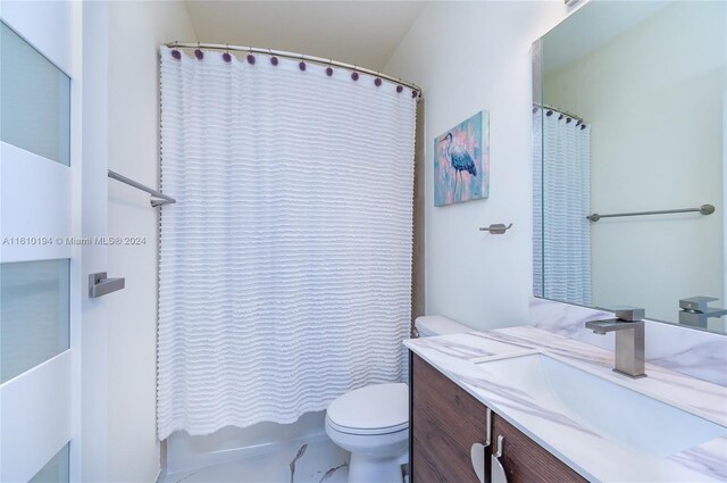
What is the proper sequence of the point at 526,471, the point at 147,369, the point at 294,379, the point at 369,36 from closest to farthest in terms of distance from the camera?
the point at 526,471 < the point at 147,369 < the point at 294,379 < the point at 369,36

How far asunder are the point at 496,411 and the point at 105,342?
97 centimetres

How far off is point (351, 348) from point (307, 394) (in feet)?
1.10

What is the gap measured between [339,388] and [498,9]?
198 cm

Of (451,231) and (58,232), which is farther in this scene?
(451,231)

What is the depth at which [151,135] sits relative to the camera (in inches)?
48.9

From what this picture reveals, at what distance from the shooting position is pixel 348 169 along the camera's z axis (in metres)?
1.56

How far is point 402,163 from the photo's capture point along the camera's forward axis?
1.71m

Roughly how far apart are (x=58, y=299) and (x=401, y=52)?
2.26 metres

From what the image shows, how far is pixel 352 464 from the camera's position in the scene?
4.11 feet

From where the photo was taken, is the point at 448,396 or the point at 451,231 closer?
the point at 448,396

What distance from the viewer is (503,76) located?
1157 mm

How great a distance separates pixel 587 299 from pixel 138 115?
5.87 ft

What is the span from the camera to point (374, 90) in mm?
1629

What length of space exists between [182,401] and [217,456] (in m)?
0.41

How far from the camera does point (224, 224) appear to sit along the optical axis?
1.38 m

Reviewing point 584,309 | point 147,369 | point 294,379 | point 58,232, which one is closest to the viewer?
point 58,232

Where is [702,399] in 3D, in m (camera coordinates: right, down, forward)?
(0.69, 0.32, 0.56)

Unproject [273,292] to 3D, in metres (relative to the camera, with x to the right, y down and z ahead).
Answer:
(-0.47, 0.27, 1.44)

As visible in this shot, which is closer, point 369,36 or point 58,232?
point 58,232

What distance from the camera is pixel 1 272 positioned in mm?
499

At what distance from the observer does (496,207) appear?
1.19 metres

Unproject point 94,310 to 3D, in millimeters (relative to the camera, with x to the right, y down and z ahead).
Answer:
(-696, 180, 712)
